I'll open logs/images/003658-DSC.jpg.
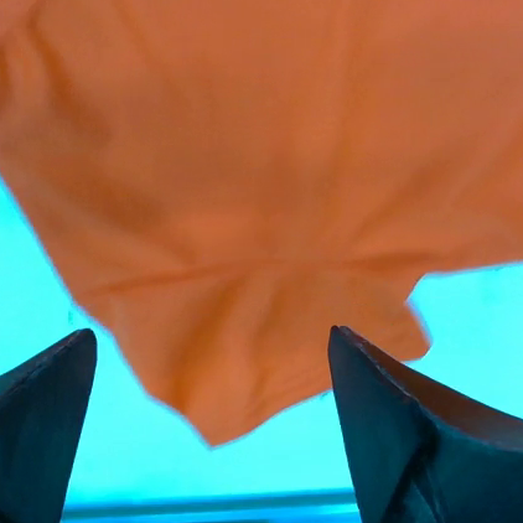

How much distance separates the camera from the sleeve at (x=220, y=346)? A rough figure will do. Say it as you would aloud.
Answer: Twenty-eight centimetres
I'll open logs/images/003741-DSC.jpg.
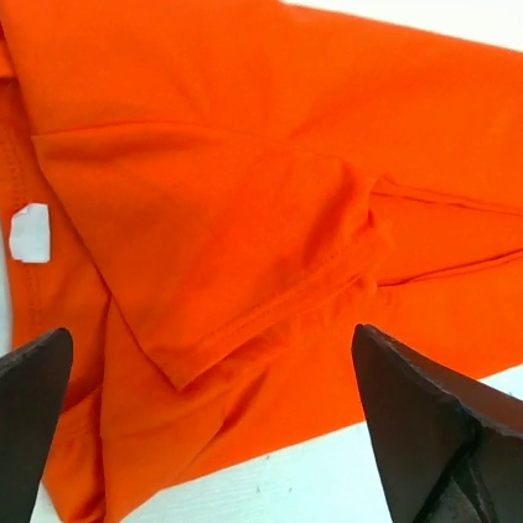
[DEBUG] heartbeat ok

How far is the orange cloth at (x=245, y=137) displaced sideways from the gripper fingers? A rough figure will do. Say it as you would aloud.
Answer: One centimetre right
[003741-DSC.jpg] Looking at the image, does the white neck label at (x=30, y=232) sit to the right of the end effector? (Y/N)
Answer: N
